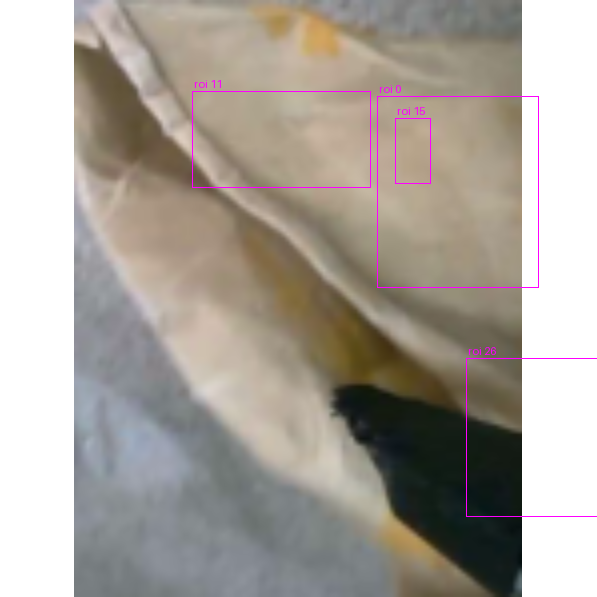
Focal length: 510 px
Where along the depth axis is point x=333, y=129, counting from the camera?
around 13 cm
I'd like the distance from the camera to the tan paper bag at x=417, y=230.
around 13 cm
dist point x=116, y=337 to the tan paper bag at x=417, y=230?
around 14 cm
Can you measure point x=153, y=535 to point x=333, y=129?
around 21 cm
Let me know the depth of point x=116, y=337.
around 23 cm
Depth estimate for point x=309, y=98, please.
around 13 cm
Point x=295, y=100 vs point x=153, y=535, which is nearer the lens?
point x=295, y=100
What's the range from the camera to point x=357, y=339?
around 14 cm
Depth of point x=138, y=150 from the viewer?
around 14 cm
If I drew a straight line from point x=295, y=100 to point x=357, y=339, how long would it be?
around 7 cm
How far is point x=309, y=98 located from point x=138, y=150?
around 4 cm
